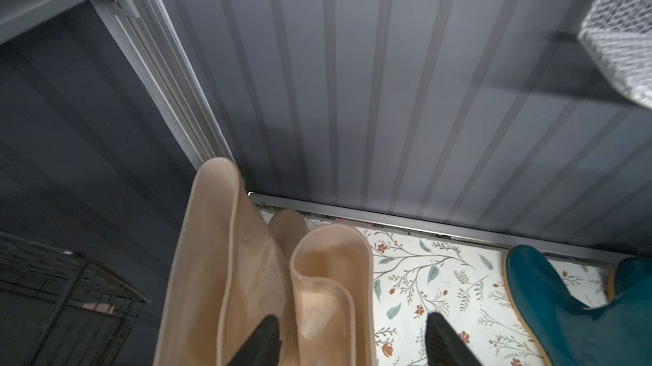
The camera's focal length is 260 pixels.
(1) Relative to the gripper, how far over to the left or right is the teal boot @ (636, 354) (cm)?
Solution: 28.3 to the right
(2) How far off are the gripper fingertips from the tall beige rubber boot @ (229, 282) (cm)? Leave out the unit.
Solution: 10.8
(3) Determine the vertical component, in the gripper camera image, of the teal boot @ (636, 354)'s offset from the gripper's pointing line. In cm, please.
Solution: 17.6 down
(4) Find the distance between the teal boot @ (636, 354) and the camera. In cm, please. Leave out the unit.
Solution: 25.9
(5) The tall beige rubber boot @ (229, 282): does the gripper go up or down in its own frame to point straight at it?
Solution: down
